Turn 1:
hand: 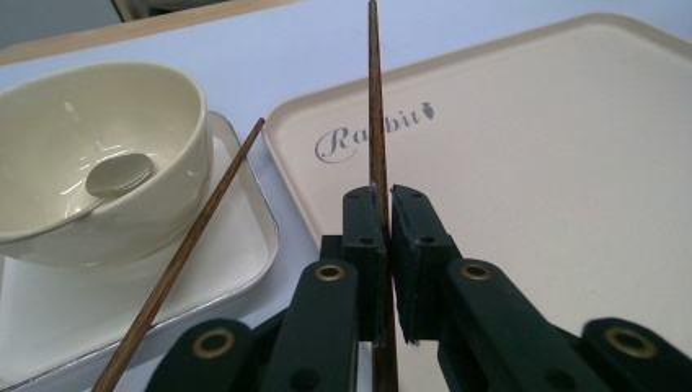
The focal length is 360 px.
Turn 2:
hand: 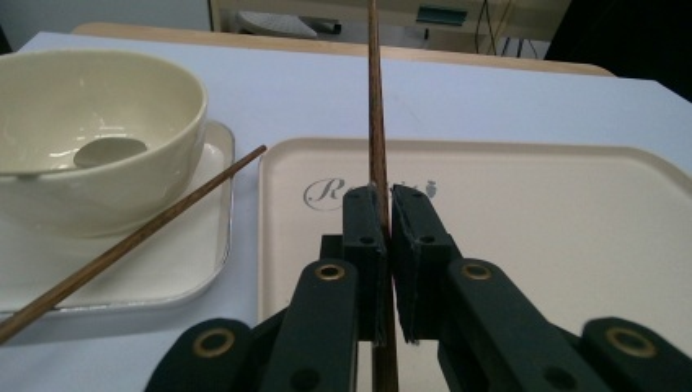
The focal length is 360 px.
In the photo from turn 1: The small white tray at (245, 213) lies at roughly 21.4cm from the camera.
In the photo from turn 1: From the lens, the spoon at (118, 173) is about 20.8cm away.
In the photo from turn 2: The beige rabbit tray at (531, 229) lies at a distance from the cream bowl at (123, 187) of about 25.2cm.
